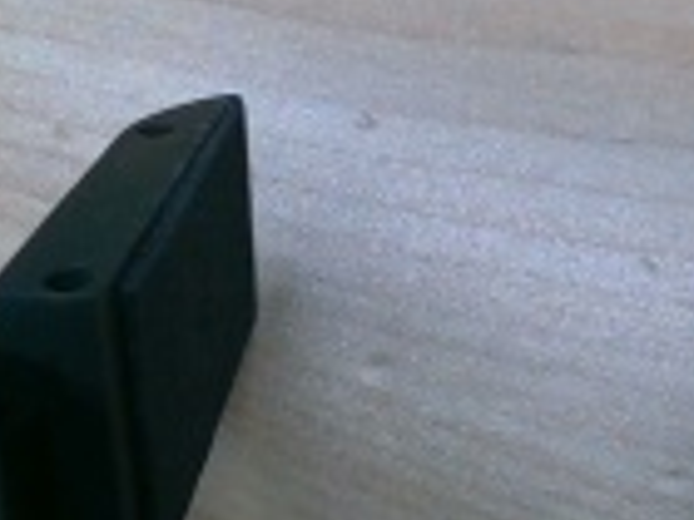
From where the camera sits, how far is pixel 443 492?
103mm

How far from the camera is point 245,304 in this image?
0.353 ft

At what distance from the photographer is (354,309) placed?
0.111 m

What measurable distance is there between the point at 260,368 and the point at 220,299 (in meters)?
0.024

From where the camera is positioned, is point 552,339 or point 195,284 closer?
point 195,284

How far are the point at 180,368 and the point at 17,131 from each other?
0.056 m

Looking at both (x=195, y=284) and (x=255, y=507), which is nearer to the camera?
(x=195, y=284)

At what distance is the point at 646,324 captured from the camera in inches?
4.21

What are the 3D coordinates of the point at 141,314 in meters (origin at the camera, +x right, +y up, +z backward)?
(-0.013, -0.003, -0.070)

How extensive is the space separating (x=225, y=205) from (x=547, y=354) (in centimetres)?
3.8

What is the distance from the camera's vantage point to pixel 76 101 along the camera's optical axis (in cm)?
12.3

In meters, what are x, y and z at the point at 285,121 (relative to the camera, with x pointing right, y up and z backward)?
(-0.007, 0.016, -0.120)

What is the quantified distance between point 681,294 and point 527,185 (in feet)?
0.065

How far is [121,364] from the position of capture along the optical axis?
0.069 metres

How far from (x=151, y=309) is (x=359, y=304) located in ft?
0.138

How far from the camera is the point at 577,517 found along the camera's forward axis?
101 mm

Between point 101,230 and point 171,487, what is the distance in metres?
0.018

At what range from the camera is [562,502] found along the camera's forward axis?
3.99 inches

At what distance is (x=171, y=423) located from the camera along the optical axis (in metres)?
0.075

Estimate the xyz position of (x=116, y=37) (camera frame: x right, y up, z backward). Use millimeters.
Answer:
(-26, 26, -126)

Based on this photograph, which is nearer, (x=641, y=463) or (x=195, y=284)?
(x=195, y=284)
